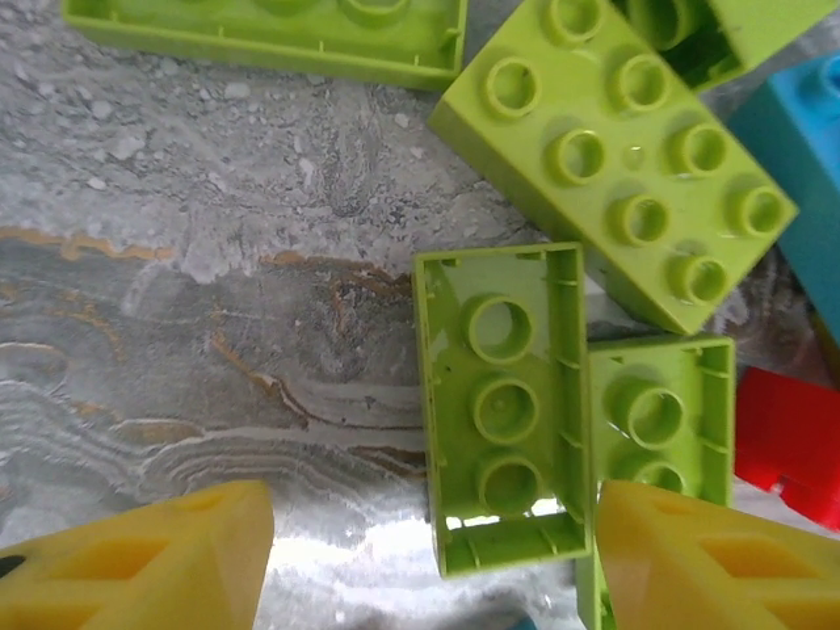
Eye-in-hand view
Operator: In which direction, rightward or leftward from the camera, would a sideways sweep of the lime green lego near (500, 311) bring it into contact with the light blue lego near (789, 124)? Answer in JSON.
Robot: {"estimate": "rightward"}
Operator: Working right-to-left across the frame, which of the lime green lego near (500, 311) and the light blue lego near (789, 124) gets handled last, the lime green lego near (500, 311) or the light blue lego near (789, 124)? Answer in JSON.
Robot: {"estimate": "the lime green lego"}
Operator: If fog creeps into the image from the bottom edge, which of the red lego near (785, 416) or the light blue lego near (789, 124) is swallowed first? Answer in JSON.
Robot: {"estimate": "the red lego"}
